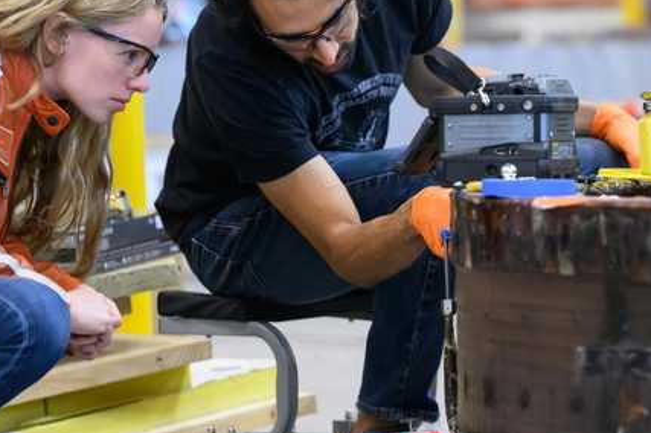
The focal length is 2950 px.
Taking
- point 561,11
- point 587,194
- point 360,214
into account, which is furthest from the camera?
point 561,11

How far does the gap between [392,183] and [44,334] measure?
1.19m

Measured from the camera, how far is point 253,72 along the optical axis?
5.20m

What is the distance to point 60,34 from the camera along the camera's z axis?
4788mm

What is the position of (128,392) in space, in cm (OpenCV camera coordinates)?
(-42, 37, 626)

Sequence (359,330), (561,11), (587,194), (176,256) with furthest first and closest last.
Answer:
(561,11)
(359,330)
(176,256)
(587,194)

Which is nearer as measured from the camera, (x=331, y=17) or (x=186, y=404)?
(x=331, y=17)

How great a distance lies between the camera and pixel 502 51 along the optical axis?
1783 cm

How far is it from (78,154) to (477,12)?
39927mm

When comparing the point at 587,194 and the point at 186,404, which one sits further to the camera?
the point at 186,404

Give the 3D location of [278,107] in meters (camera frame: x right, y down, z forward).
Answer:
(-0.08, -0.19, 5.19)

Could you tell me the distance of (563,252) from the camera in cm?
391

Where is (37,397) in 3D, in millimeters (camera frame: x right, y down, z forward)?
(-548, 343, 5629)

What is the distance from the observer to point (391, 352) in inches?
219

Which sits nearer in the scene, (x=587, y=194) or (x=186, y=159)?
(x=587, y=194)

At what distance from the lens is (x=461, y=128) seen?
4.73 m

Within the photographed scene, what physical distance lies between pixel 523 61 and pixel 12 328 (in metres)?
13.7

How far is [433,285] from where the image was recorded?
17.9ft

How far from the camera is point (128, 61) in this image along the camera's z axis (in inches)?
192

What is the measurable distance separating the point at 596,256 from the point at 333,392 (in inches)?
144

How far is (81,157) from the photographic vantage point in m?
5.09

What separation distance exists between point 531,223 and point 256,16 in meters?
1.28

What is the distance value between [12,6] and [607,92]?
45.0 ft
